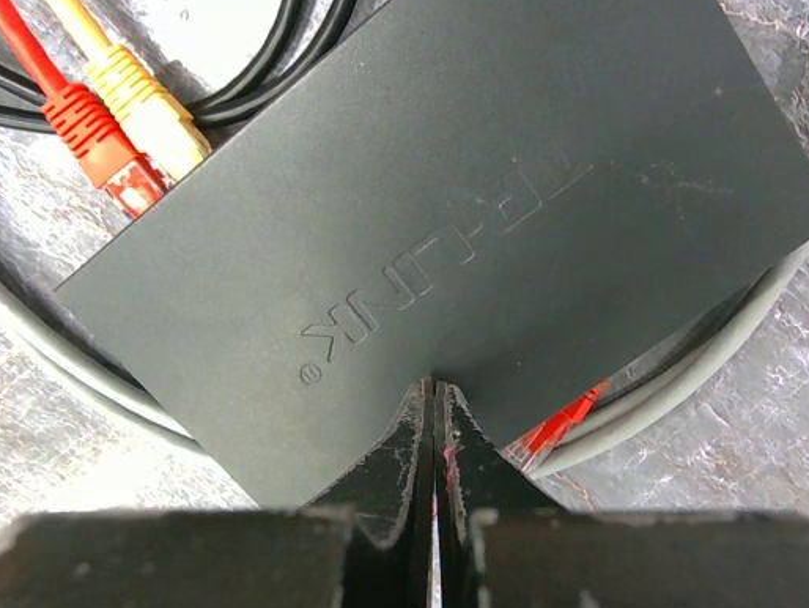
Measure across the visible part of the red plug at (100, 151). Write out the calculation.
Physical size ≈ 1.2 cm
Opposite edges: (82, 167), (123, 133)
Size in pixels = √((123 - 82)² + (167 - 133)²) = 53 px
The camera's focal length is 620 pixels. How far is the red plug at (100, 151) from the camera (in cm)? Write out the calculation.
Depth = focal length · physical size / size in pixels = 620 · 1.2 / 53 = 14.0 cm
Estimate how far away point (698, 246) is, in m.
0.140
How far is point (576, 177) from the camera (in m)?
0.136
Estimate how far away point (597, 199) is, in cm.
13.7
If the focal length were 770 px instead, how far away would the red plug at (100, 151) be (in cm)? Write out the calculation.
Depth = focal length · physical size / size in pixels = 770 · 1.2 / 53 = 17.4 cm
